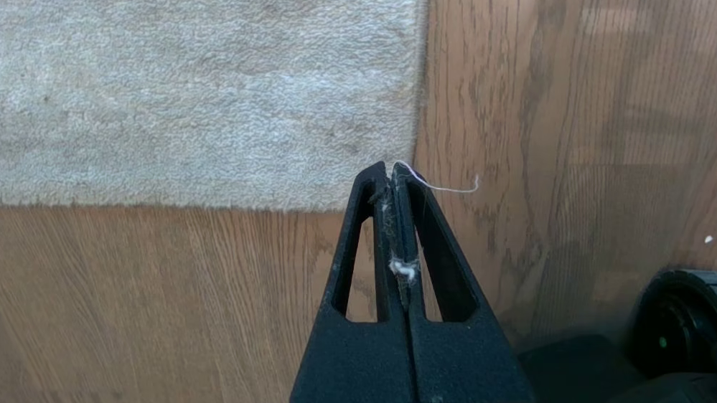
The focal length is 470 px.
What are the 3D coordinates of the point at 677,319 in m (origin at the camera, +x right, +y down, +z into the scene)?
(0.300, 0.111, 0.439)

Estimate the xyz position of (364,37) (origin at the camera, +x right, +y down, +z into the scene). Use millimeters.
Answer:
(5, -138, 393)

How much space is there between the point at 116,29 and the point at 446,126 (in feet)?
1.003

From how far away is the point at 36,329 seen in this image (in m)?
0.574

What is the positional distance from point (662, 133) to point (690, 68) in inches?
2.34

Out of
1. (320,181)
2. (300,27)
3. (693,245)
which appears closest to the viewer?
(300,27)

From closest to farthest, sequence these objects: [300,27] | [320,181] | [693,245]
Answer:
[300,27]
[320,181]
[693,245]

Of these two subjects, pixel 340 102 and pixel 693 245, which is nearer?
pixel 340 102

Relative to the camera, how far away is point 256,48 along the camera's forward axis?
0.399 metres

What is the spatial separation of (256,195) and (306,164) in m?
0.060

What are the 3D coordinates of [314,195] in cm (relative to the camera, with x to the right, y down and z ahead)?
(-4.2, -0.5, 44.2)

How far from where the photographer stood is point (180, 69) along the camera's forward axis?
16.11 inches

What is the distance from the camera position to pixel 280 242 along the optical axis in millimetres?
500

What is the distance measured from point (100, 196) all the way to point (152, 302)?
148mm

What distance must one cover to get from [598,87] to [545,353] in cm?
27.5

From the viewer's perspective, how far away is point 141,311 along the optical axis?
552 millimetres

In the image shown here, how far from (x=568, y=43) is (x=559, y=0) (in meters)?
0.037

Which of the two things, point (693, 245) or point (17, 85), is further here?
point (693, 245)

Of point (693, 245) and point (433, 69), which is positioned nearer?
point (433, 69)

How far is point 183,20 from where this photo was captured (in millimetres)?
391

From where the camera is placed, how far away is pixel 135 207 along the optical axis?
486mm

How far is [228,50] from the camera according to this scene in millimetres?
401

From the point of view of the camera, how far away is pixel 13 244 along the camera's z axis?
0.518 meters
